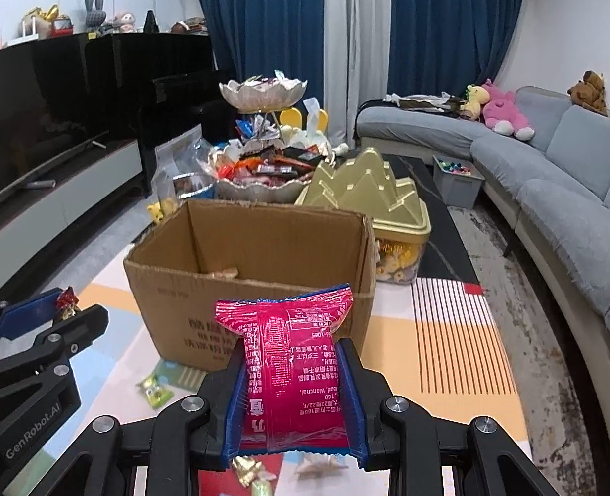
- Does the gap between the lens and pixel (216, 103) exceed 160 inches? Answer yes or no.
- no
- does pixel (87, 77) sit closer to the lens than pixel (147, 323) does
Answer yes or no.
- no
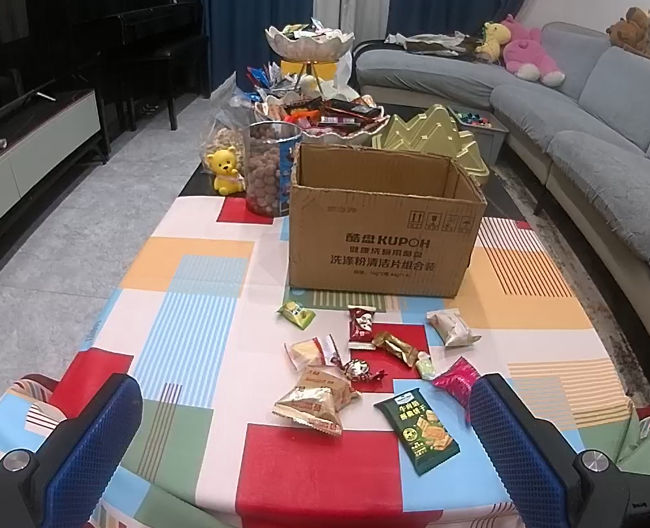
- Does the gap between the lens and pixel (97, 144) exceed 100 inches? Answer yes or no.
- no
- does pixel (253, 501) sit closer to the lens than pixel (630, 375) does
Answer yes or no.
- yes
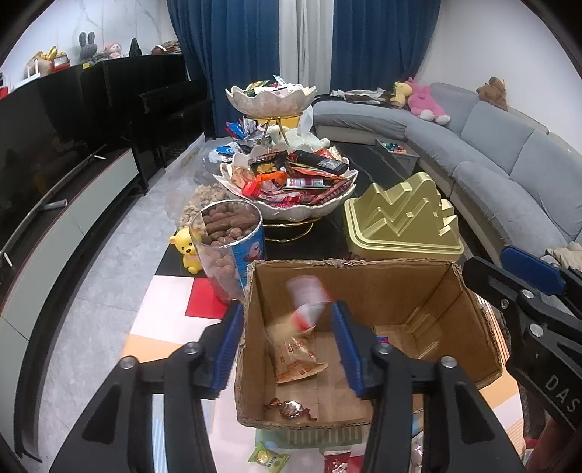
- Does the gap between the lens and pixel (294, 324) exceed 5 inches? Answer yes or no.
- yes
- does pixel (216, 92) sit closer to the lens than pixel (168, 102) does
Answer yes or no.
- no
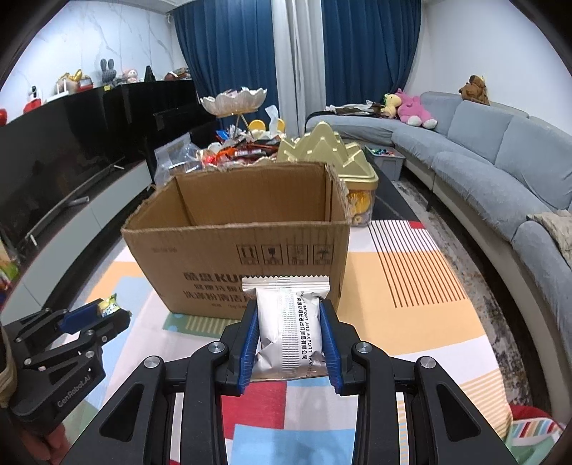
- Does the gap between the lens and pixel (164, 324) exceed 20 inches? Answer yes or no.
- no
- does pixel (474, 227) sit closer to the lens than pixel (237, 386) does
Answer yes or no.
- no
